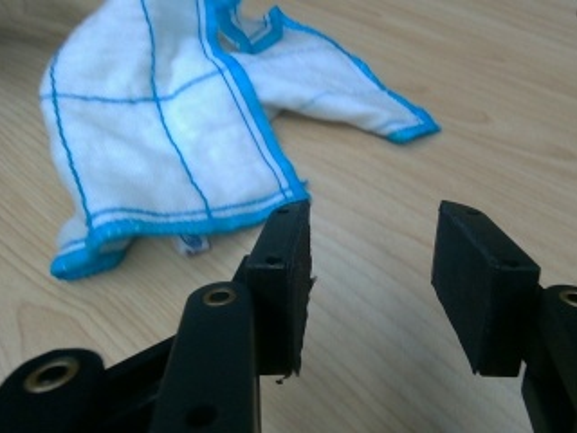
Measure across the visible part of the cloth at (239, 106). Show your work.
Physical size ≈ 17.0 cm
Endpoints: (52, 148), (376, 77)
Size in the image = √((376 − 52)² + (148 − 77)²) = 332 px
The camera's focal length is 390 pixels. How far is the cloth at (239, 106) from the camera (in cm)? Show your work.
Distance = focal length × physical size / size in the image = 390 × 17.0 / 332 = 20.0 cm
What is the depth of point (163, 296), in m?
0.159
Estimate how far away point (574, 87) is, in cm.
24.4
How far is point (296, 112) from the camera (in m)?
0.228
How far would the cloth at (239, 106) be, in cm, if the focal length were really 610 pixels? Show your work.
Distance = focal length × physical size / size in the image = 610 × 17.0 / 332 = 31.2 cm
